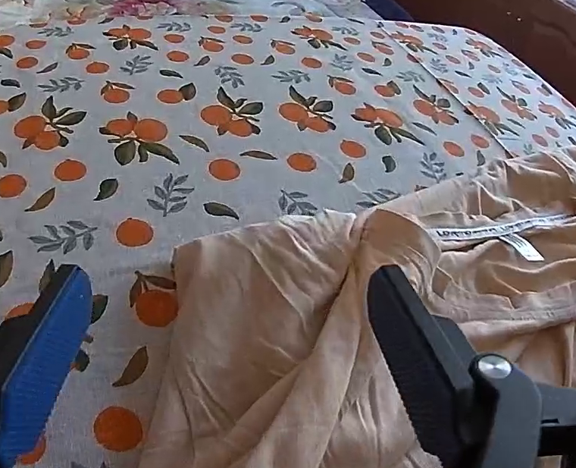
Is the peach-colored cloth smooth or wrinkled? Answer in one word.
Wrinkled

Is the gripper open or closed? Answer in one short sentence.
The gripper is open.

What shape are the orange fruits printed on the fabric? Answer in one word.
Round

In this picture, how far from the camera is the spot at x=386, y=190? Answer in a sentence.
The distance from the camera to the spot at x=386, y=190 is 31.4cm.

